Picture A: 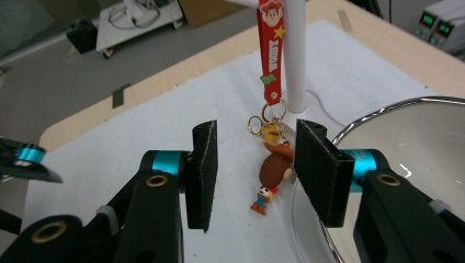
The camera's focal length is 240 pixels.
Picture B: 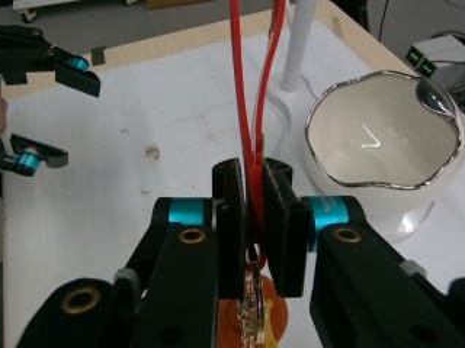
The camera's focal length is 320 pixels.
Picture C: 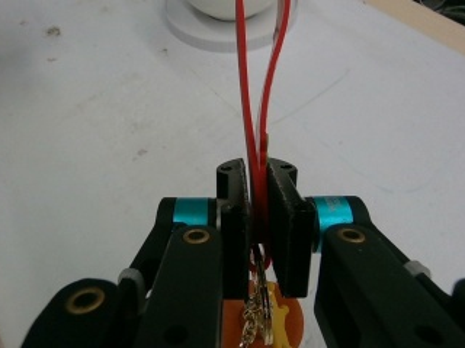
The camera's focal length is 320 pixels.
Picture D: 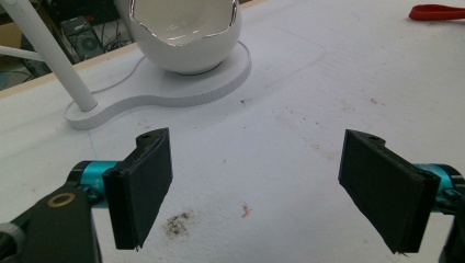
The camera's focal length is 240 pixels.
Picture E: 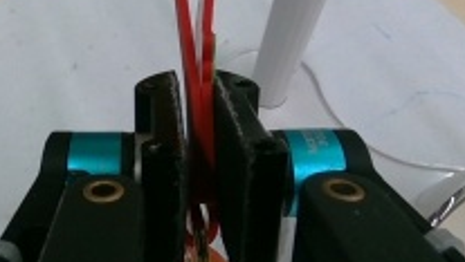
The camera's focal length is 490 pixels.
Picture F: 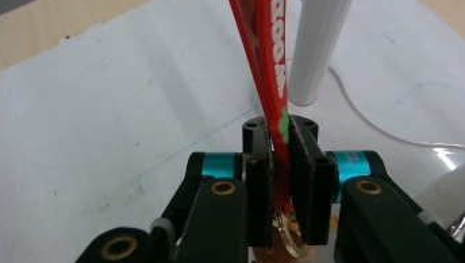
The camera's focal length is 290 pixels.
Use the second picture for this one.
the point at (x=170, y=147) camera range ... 37.9 centimetres
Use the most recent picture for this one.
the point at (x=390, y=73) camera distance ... 19.5 centimetres
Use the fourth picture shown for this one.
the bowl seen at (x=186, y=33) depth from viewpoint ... 34.8 centimetres
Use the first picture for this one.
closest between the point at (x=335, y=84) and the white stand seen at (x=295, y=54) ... the white stand seen at (x=295, y=54)
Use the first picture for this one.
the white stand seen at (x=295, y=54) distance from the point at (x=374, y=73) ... 13.5 centimetres
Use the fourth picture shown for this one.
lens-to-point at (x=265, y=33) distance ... 43.3 centimetres
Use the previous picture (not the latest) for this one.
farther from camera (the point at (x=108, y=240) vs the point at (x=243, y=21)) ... the point at (x=243, y=21)
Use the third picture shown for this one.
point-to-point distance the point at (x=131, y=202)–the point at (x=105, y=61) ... 19.1 centimetres
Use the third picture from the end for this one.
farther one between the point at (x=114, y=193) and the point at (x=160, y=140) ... the point at (x=160, y=140)
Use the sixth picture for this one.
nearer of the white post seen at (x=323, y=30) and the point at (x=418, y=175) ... the white post seen at (x=323, y=30)
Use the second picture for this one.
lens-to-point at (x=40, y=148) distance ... 22.9 centimetres
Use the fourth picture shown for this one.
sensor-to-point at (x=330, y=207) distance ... 18.6 centimetres
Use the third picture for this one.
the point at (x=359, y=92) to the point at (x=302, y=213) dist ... 29.0 centimetres
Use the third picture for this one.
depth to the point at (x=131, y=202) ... 26.6 centimetres
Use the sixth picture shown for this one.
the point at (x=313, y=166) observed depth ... 7.7 centimetres
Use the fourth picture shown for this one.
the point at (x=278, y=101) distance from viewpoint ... 28.6 centimetres
